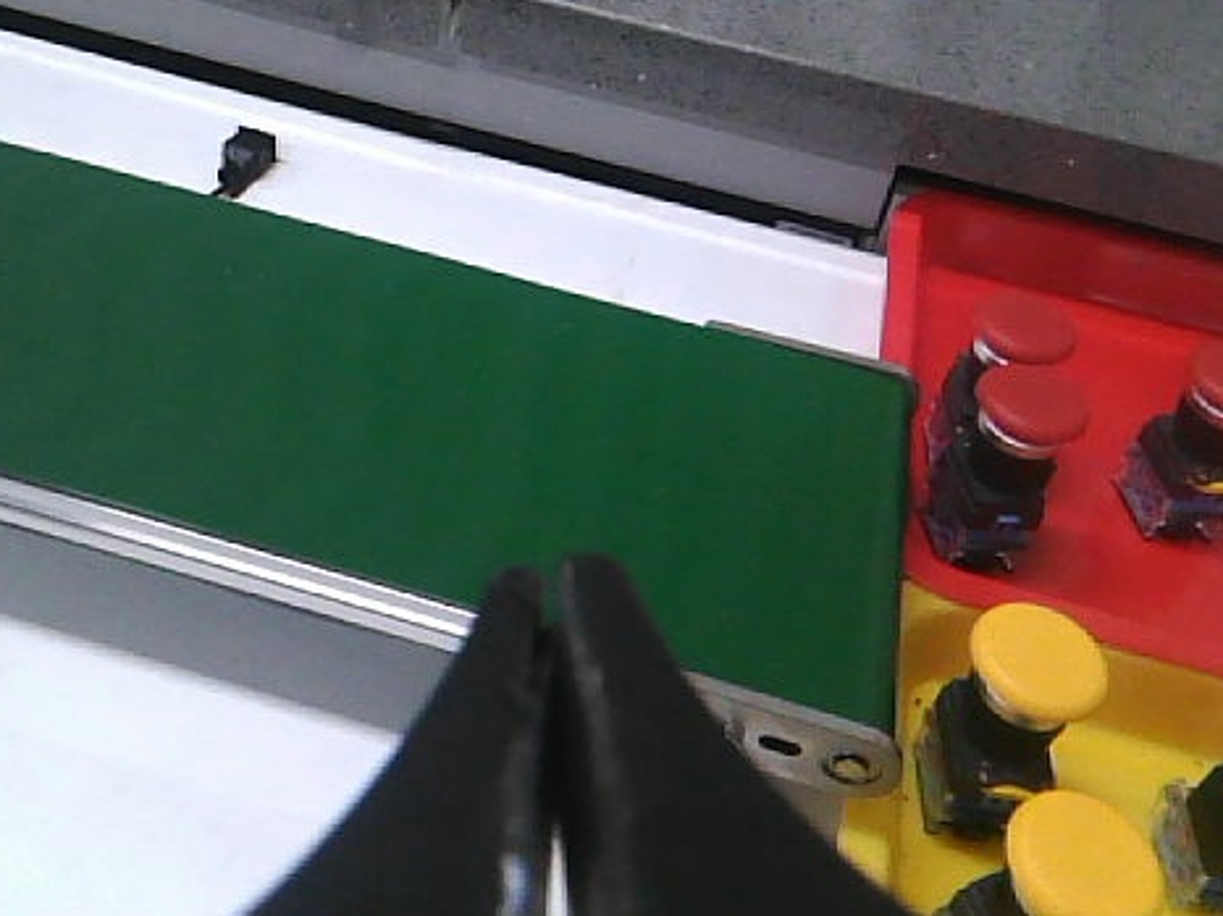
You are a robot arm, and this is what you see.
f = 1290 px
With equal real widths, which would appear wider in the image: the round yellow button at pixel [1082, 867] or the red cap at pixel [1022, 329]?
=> The round yellow button.
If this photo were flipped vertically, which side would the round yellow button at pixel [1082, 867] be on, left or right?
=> Right.
